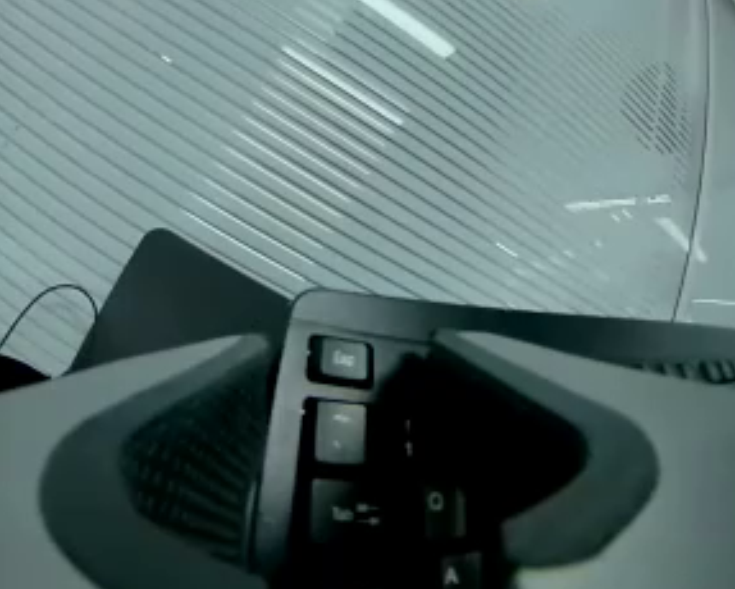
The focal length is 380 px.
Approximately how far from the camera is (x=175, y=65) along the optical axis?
0.34 meters

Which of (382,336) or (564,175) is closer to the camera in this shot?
(382,336)

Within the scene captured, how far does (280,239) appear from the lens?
1.358ft

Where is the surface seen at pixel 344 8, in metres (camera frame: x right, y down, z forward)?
(-0.026, -0.354, 0.393)

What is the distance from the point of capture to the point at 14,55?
10.76 inches

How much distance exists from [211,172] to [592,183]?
576mm

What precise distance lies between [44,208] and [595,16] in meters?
0.93

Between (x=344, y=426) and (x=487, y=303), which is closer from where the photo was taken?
(x=344, y=426)

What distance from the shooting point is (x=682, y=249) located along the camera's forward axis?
683mm

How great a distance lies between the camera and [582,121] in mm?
553

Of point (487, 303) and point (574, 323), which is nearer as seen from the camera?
point (574, 323)

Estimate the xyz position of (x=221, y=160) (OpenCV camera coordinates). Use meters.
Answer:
(-0.158, -0.137, 0.378)

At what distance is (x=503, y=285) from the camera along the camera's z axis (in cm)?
52.7

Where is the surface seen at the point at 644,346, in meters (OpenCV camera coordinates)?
(0.109, 0.028, 0.145)

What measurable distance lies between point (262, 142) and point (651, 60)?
2.732 ft

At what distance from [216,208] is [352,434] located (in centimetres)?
33.3

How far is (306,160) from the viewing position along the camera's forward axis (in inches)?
16.11

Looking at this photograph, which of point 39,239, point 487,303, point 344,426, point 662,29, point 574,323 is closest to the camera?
point 344,426

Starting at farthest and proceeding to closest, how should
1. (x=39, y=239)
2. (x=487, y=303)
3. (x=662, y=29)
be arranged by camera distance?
(x=662, y=29), (x=487, y=303), (x=39, y=239)

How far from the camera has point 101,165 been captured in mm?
336

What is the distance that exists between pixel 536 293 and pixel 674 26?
2.657 ft

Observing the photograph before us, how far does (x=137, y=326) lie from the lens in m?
0.36

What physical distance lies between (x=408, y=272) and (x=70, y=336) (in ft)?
1.25
